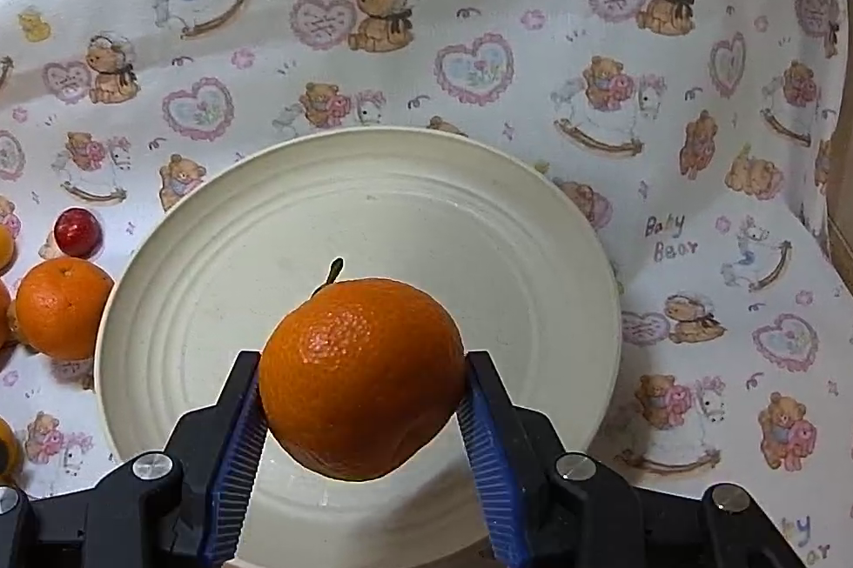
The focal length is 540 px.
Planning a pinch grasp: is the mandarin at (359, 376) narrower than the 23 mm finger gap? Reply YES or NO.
NO
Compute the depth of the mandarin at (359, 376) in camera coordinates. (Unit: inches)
3.7 in
